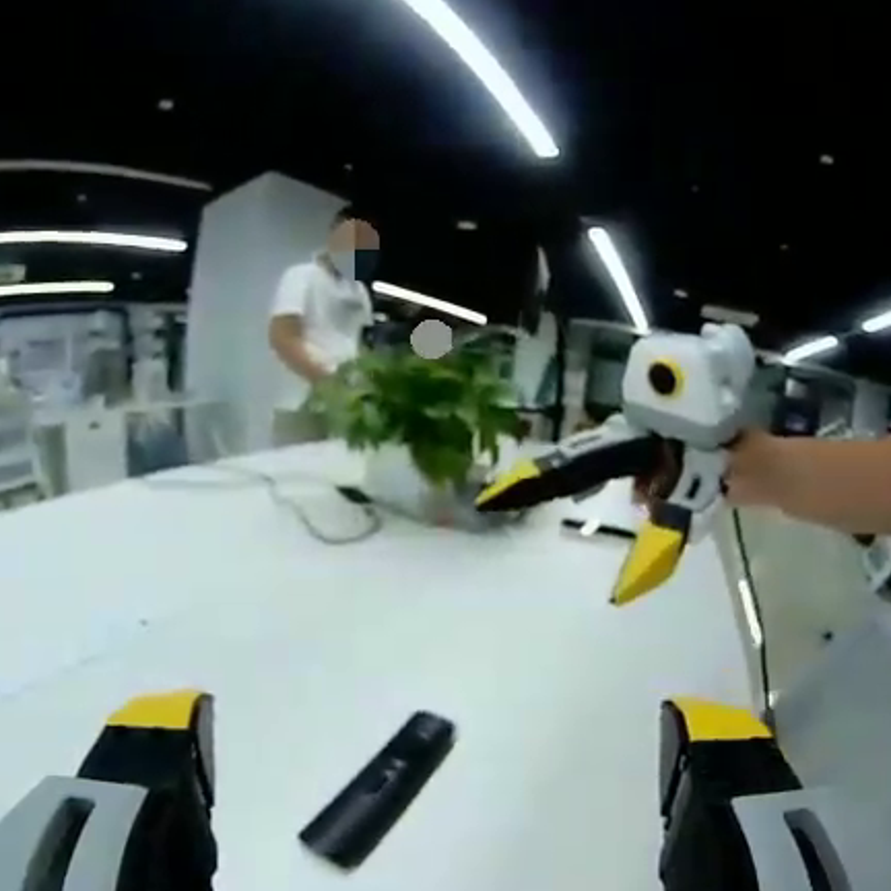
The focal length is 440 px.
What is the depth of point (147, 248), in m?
2.839
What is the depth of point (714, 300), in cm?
381.2
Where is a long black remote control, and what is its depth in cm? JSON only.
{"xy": [345, 832], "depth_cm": 19.7}
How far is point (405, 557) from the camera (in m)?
0.626
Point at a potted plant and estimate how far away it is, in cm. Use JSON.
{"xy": [432, 419], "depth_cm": 70.3}
